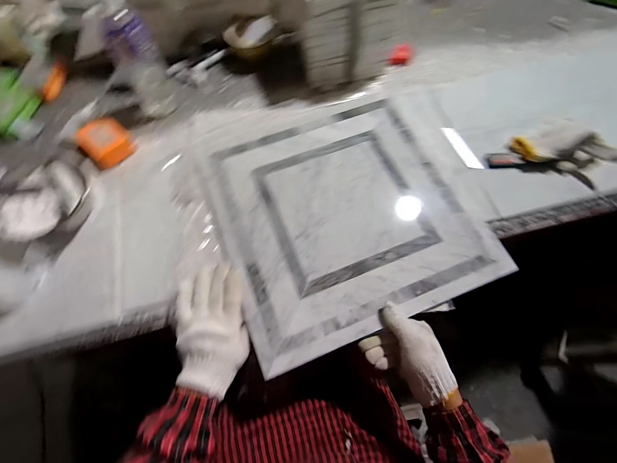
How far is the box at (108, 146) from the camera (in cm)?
53.1
